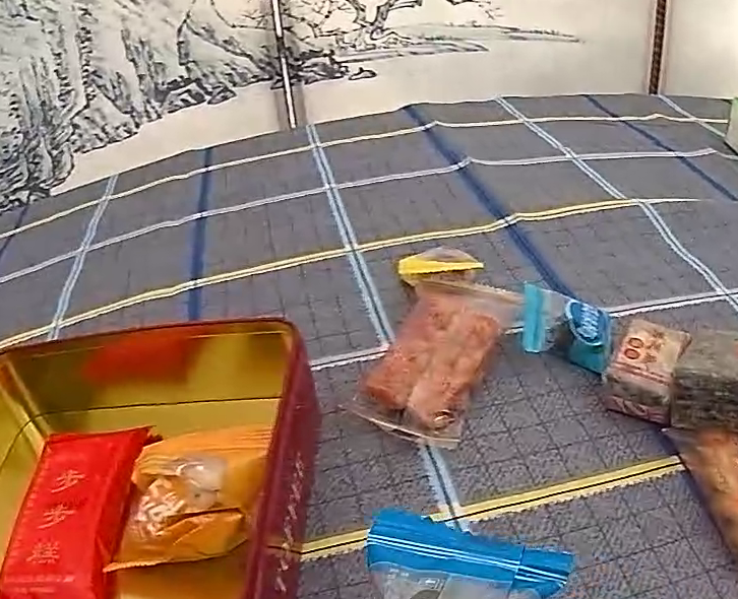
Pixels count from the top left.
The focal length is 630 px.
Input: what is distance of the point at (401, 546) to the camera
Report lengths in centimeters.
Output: Roughly 11.6 cm from the viewpoint.
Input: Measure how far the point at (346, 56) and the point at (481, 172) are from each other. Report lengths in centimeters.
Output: Around 33.8 cm.
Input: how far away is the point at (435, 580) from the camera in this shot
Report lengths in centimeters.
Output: Roughly 11.1 cm from the viewpoint.
